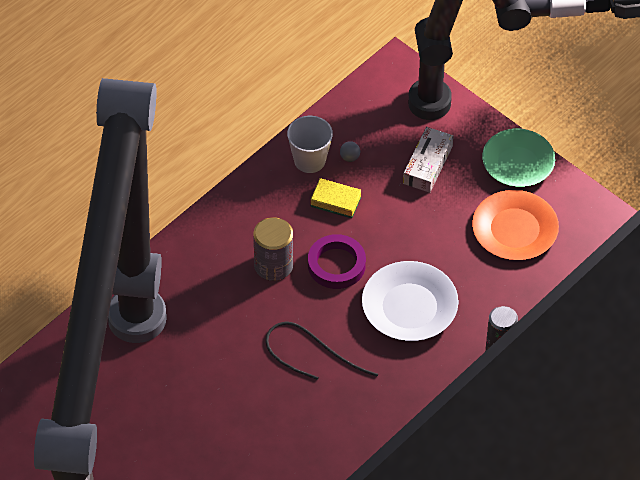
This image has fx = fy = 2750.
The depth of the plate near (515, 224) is 5.27 m.
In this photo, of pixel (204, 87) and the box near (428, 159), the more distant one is pixel (204, 87).
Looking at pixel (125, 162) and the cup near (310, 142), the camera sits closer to pixel (125, 162).
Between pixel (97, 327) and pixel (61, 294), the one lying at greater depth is pixel (61, 294).
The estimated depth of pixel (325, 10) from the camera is 6.55 m.
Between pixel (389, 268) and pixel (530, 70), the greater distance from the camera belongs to pixel (530, 70).
